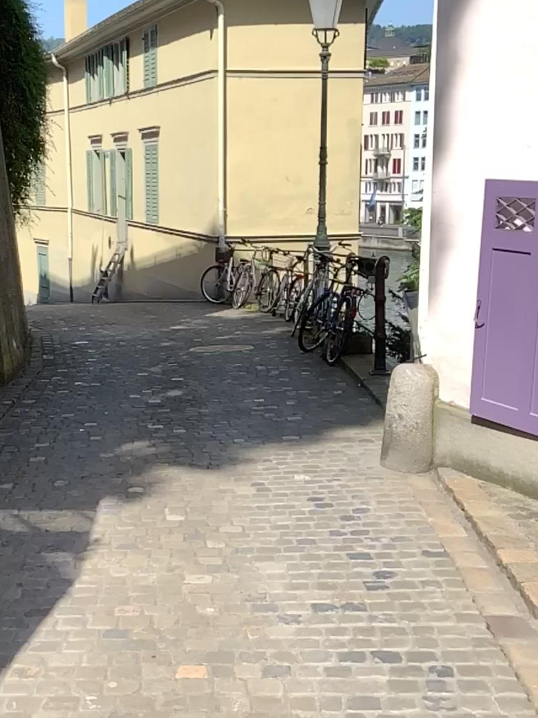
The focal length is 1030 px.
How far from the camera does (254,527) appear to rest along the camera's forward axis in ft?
15.2

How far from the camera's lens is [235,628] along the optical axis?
3494 mm

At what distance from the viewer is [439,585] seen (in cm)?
391

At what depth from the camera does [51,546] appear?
431cm

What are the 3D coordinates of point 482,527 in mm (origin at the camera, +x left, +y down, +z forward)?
(-926, 729, 4545)

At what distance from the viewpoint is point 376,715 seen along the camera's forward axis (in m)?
2.90

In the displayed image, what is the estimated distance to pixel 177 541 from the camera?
442 cm

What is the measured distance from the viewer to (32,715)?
285 cm

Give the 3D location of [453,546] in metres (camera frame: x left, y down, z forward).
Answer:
(-0.76, 0.78, 4.33)

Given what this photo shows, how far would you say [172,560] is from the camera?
4171 millimetres

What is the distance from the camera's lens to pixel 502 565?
408cm
